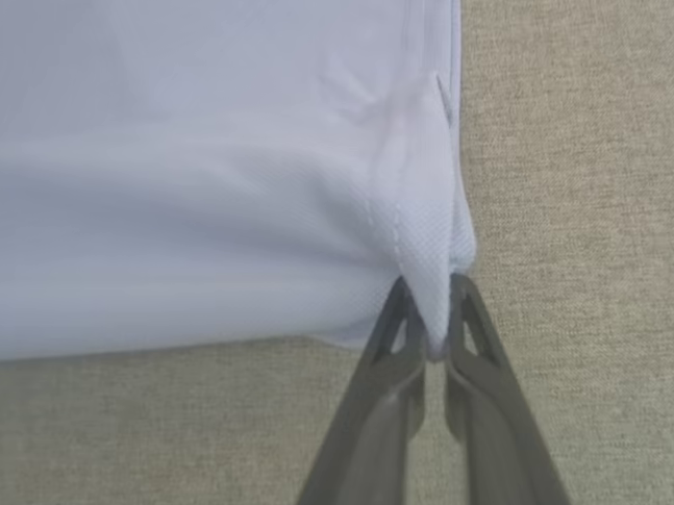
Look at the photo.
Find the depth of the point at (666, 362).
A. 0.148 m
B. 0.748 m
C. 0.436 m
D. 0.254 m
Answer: A.
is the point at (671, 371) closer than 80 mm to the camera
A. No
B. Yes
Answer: A.
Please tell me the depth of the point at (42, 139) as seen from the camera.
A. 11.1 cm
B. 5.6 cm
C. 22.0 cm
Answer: C.
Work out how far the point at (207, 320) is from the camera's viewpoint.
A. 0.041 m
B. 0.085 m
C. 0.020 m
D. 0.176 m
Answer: D.
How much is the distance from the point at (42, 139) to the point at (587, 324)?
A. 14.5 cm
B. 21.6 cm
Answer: B.
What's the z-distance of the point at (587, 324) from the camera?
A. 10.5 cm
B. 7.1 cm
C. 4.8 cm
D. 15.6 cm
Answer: D.
